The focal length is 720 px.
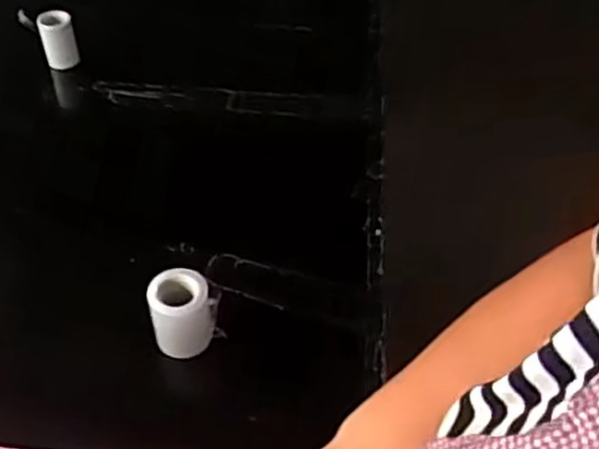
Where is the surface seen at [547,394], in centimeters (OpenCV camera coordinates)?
(10.9, 7.5, 32.7)

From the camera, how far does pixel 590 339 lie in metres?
0.312

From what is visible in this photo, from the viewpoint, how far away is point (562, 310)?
453 mm

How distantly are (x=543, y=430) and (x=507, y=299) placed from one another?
197 mm

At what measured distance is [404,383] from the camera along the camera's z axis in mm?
470

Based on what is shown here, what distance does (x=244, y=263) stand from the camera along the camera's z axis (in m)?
0.712

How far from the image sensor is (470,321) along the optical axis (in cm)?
47.8

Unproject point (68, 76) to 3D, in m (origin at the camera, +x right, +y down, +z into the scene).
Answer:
(-0.309, -0.199, 0.953)

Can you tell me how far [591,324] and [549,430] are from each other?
0.177 ft

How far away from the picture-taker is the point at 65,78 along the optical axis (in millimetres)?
966

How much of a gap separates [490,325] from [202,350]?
10.52 inches

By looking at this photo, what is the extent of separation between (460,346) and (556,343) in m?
0.151

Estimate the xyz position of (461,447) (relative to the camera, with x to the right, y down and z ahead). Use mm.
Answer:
(70, 97, 322)

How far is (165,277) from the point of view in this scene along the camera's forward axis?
615mm

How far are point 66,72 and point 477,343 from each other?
719 mm

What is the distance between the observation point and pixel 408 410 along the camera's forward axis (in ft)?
1.489

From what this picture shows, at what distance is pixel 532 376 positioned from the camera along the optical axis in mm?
329
